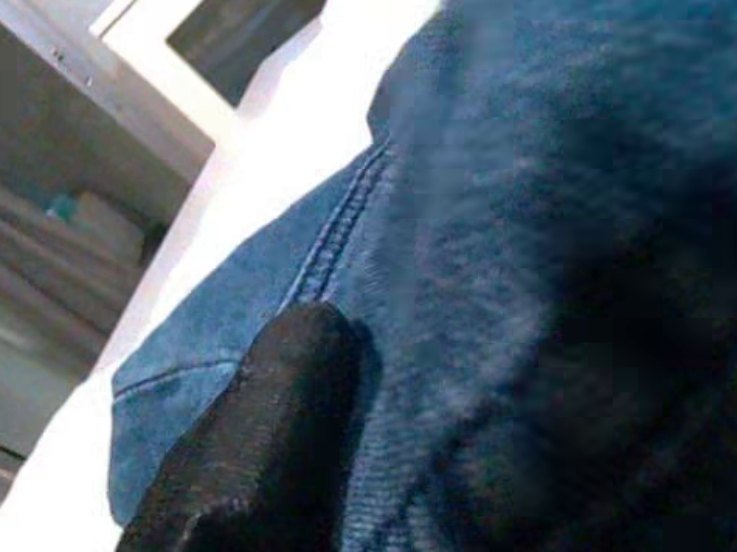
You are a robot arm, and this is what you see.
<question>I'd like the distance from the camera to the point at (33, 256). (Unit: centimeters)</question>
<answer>117.7 centimeters</answer>
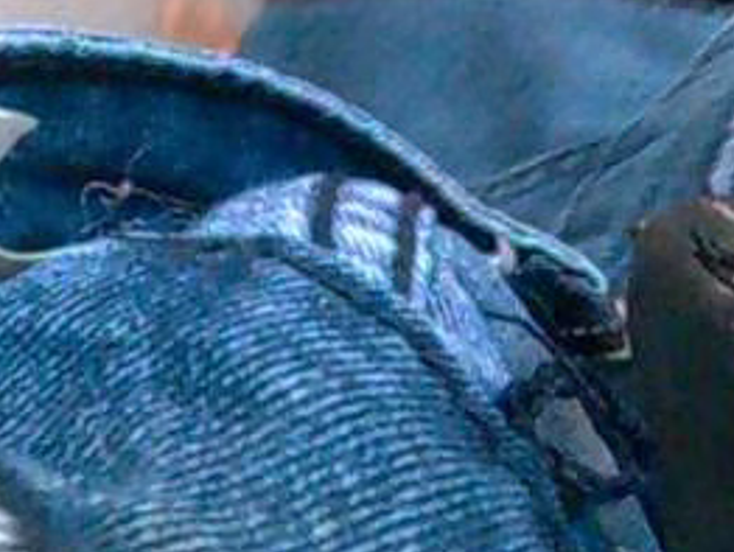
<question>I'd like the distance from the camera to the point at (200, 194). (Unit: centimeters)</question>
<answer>9.4 centimeters</answer>
